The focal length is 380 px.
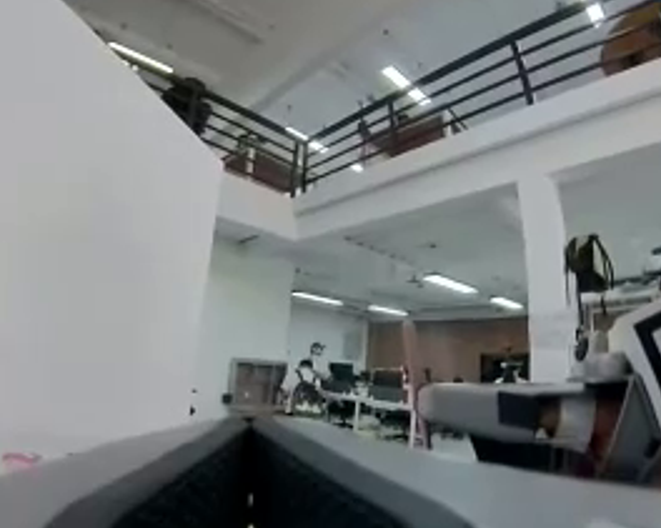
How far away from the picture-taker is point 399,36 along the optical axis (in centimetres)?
532.7

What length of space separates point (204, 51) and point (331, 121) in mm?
2624

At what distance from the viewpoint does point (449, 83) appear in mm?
3792

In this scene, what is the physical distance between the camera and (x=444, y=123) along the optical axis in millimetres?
3310

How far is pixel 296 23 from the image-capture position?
4862 mm

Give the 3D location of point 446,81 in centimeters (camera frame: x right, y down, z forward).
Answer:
(129.5, -191.6, 380.5)

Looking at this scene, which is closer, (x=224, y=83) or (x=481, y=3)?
(x=481, y=3)

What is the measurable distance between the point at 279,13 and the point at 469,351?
6.471 metres

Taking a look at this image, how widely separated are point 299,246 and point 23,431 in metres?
3.507

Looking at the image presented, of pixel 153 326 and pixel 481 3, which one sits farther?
pixel 481 3

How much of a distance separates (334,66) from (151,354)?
584.7cm

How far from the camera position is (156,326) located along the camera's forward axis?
1.380 m

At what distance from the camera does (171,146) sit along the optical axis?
59.96 inches

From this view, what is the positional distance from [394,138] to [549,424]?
3592 millimetres

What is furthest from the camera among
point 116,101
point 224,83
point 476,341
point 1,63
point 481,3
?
point 476,341

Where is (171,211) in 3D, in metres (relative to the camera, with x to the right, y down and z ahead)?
(-0.670, -0.223, 1.492)

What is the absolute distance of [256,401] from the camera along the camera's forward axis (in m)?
4.544

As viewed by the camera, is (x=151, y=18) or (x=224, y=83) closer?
(x=151, y=18)

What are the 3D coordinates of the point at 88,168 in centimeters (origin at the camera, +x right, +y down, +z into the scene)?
(-92.4, -36.9, 123.6)

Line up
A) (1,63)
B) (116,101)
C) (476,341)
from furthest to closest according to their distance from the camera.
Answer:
(476,341) > (116,101) > (1,63)

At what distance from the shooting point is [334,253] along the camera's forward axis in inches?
189.00

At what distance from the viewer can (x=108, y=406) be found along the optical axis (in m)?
1.197

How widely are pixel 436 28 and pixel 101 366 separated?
6.043 meters
